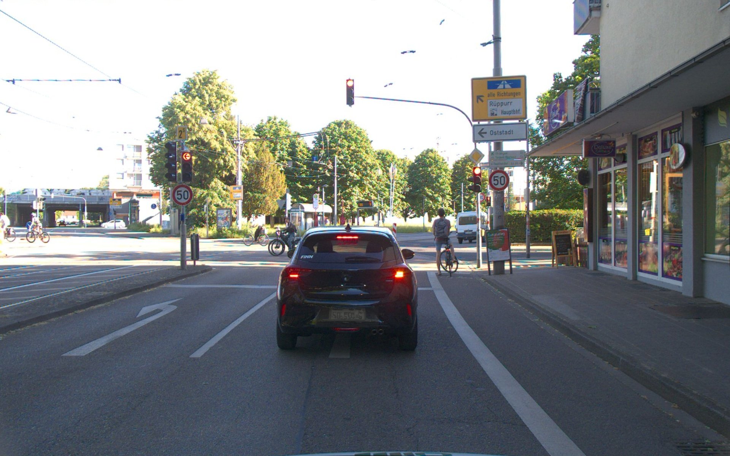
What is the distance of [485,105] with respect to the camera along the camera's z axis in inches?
692

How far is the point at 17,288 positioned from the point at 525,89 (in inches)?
540

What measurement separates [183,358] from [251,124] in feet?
186

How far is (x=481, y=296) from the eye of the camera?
42.2ft

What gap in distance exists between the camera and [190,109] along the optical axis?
56.5m

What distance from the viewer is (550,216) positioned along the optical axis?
36587 mm

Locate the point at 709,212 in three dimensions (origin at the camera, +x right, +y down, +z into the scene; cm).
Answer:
(586, -20, 1062)

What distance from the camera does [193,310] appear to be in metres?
10.4

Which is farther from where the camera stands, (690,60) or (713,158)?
(713,158)

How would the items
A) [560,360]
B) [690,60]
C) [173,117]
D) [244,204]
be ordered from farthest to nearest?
1. [244,204]
2. [173,117]
3. [690,60]
4. [560,360]

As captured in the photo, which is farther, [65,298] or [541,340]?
[65,298]

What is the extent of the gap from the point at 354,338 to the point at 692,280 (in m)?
6.91

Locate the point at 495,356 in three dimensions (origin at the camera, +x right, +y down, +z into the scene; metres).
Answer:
(1.45, 1.46, 7.13)

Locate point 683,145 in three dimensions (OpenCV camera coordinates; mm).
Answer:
(5511, -1327, 10814)

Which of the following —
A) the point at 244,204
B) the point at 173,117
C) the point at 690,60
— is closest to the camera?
the point at 690,60

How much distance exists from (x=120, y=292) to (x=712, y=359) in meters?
9.97

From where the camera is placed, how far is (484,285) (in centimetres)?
1483

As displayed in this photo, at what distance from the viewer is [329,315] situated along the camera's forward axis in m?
6.85

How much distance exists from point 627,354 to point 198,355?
4763 millimetres

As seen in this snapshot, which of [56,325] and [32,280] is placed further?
[32,280]

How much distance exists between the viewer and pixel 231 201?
201ft

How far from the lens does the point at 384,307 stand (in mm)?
6953

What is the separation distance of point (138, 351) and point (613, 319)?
249 inches
